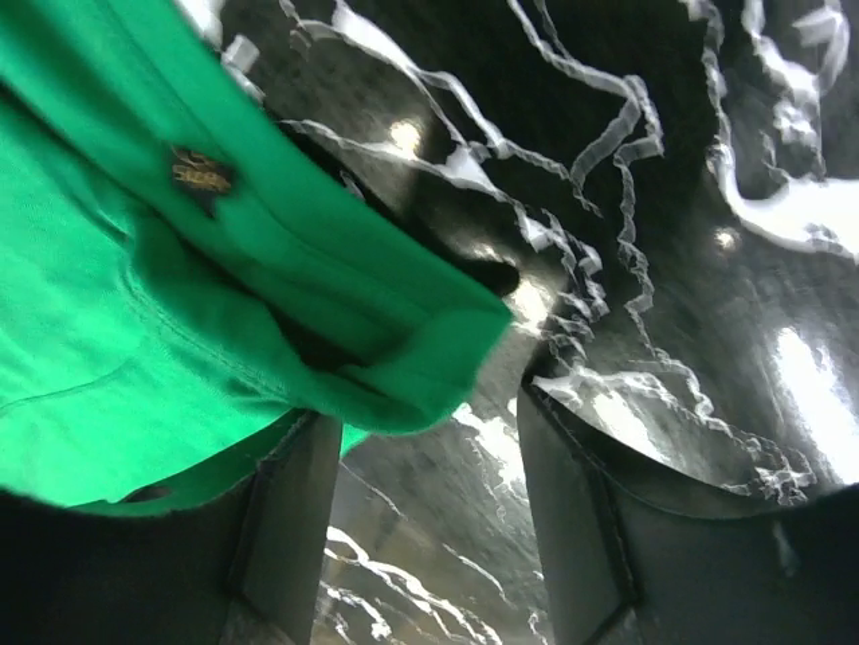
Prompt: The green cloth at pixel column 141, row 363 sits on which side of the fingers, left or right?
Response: Left.

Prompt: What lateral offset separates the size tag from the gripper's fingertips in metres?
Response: 0.053 m to the left.

